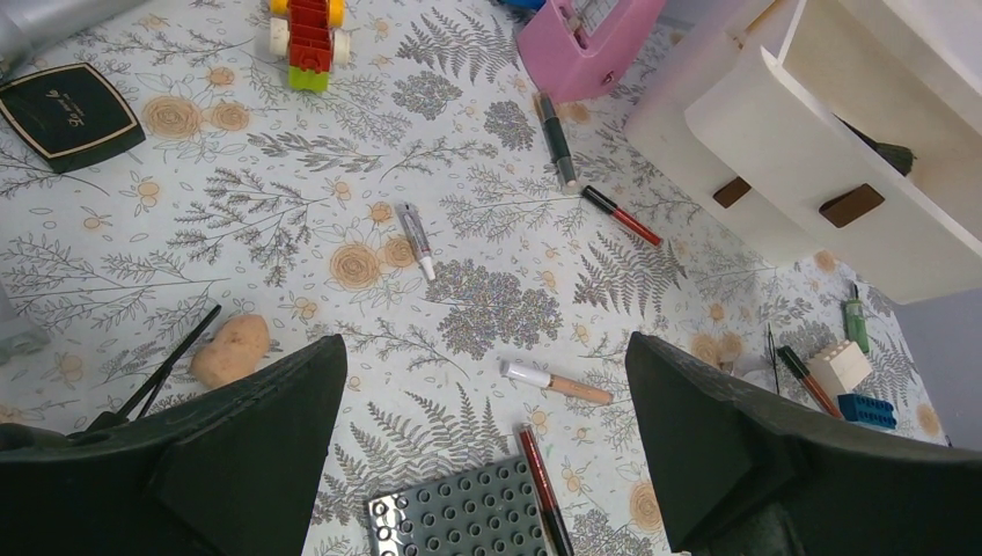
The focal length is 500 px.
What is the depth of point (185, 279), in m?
0.352
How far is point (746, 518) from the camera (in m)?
0.080
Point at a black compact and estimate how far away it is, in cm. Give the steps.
Position in the image: (66, 110)
Edges: (49, 70), (90, 165)
Apparent span = sqrt((90 - 49)^2 + (165 - 70)^2) = 103 px
True span: about 7.1 cm
Distance = focal length * true span / apparent span = 500 * 7.1 / 103 = 34.5 cm
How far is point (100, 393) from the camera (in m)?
0.311
